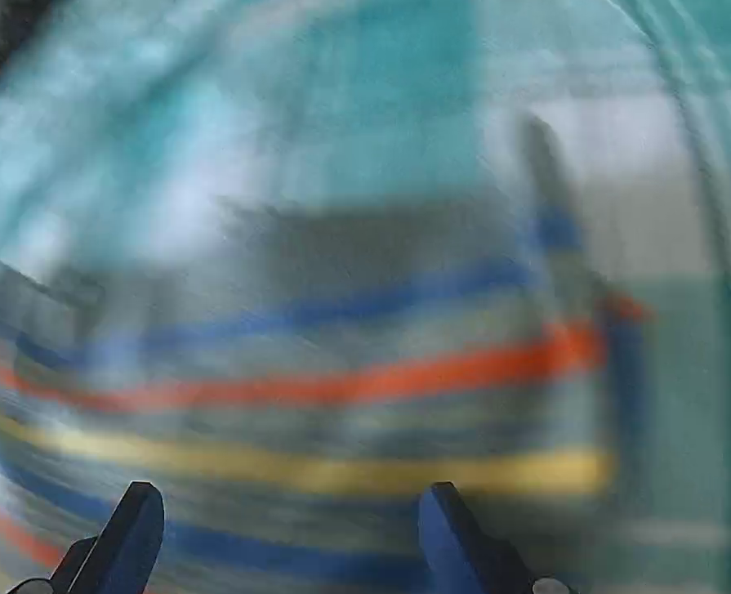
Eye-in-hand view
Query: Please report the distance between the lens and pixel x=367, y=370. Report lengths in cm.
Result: 15.3cm
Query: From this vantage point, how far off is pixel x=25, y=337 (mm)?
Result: 259mm
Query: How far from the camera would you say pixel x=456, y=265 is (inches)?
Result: 6.2in
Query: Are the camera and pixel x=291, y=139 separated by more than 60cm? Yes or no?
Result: no
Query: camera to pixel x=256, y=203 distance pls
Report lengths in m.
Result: 0.214m
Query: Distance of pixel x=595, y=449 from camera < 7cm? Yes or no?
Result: no
